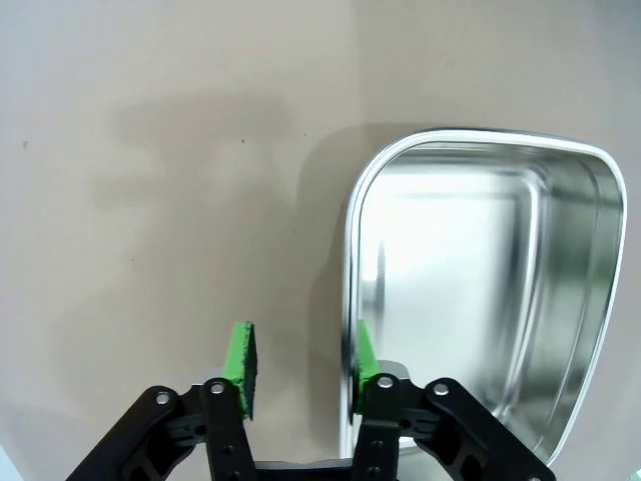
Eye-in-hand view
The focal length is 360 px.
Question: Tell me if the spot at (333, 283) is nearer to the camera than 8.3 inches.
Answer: Yep.

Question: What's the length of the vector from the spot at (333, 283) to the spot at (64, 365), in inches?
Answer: 6 inches.

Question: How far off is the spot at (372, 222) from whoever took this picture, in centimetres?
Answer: 16 centimetres.

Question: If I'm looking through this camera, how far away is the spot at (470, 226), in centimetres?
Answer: 17 centimetres.

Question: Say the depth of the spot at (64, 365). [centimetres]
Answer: 17 centimetres.

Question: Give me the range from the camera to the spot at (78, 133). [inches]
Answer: 6 inches.

